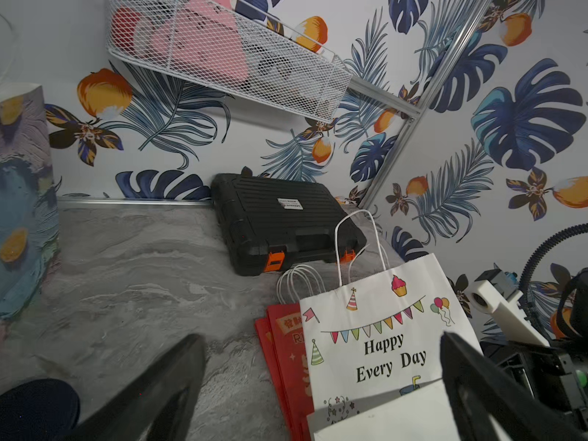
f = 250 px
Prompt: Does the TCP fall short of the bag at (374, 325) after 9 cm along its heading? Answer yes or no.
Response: Yes.

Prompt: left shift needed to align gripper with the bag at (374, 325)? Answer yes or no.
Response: No.

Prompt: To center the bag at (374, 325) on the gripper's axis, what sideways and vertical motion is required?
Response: Right: 6.2 cm; down: 16.9 cm.

